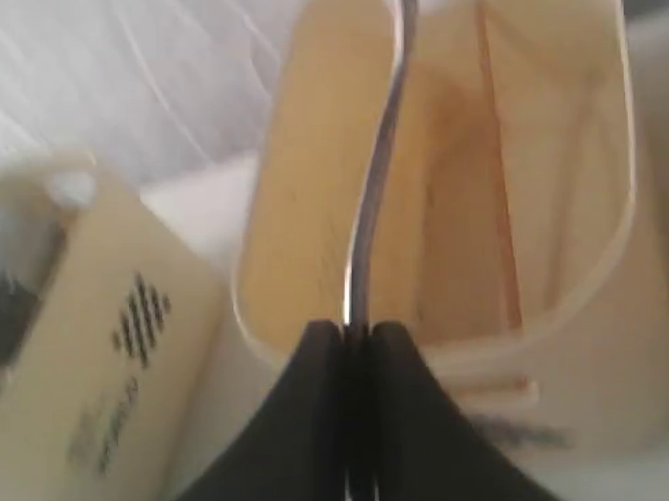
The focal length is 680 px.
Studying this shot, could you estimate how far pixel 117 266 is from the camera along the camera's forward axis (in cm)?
45.9

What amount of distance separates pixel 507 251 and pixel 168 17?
0.364 metres

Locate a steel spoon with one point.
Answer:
(378,154)

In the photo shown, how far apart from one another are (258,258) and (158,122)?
40.8cm

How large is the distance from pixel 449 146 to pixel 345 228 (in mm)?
126

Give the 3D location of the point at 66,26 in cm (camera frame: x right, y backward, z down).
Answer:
(-24.4, -61.0, -20.4)

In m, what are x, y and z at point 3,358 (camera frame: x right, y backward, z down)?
(-0.240, -0.503, 0.078)

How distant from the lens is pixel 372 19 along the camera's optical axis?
423mm

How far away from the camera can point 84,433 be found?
16.49 inches

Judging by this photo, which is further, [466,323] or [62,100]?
[62,100]

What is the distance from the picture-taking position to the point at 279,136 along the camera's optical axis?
38.1cm

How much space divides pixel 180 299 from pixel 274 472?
0.439 metres

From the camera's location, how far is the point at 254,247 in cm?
34.2

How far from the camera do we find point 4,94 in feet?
2.270

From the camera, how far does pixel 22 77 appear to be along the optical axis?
669 mm

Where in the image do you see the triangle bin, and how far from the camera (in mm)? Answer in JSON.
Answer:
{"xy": [584, 220], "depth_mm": 406}

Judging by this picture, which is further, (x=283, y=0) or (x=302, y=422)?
(x=283, y=0)

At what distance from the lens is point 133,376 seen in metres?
0.457

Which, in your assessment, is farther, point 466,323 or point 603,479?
point 466,323
